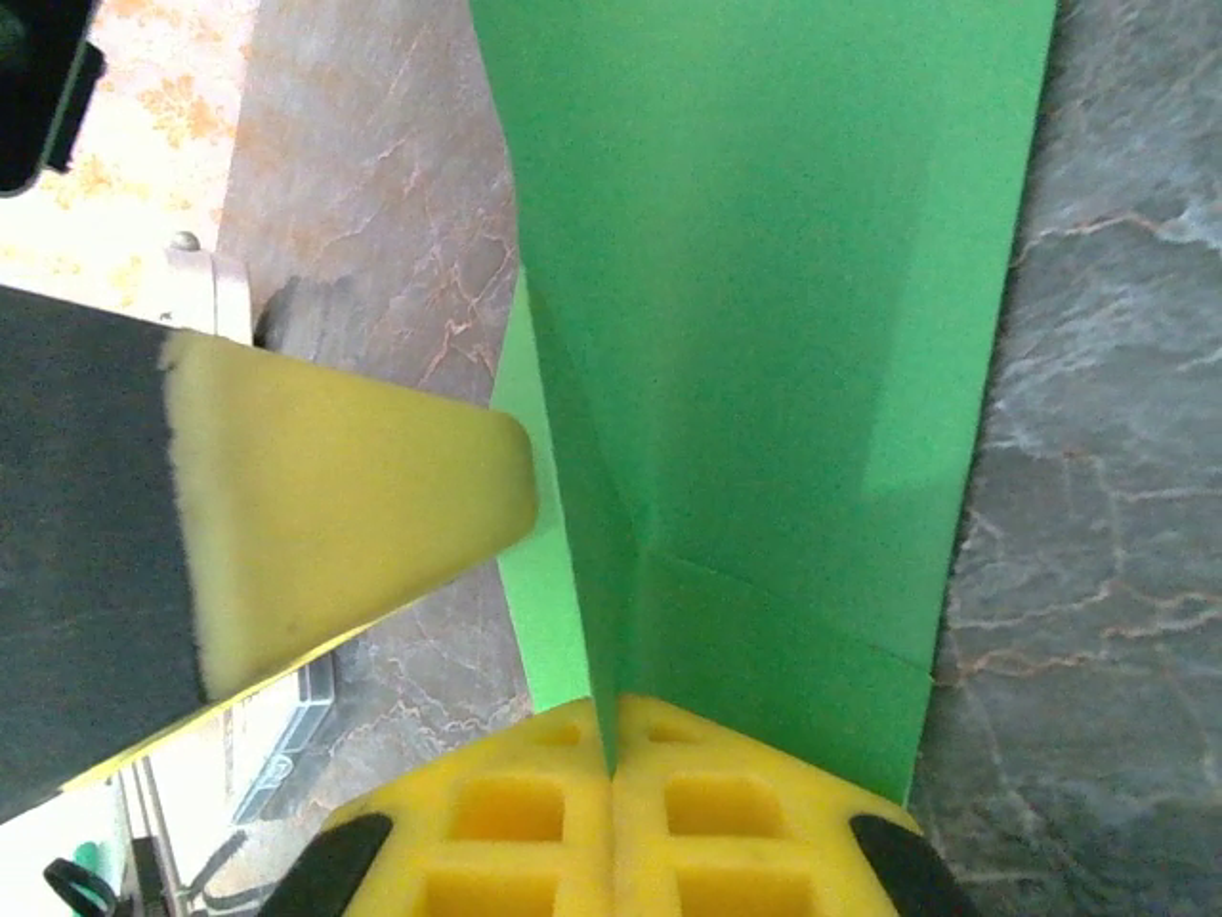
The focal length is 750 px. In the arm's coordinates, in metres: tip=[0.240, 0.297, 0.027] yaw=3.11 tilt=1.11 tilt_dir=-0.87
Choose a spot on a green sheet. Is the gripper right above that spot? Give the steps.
Green sheet: pixel (770, 190)
Spot straight below the gripper: (696, 727)
Gap right in the picture ≈ 0.027 m
Gap up in the picture ≈ 0.065 m
Picture right, in the arm's axes = (cos(yaw), sin(yaw)) = (cos(3.11), sin(3.11)) = (-1.000, 0.032)
Picture up, in the arm's axes = (-sin(yaw), cos(yaw)) = (-0.032, -1.000)
Move = gap right × picture right + gap up × picture up = 0.027 × (-1.000, 0.032) + 0.065 × (-0.032, -1.000) = (-0.029, -0.064) m
New position = tip + move = (0.240, 0.297) + (-0.029, -0.064) = (0.211, 0.233) m
Distance to move = √((-0.029)² + (-0.064)²) = 0.070 m
Lined up (within 0.02 m)? 0.070 ≥ 0.02, so no
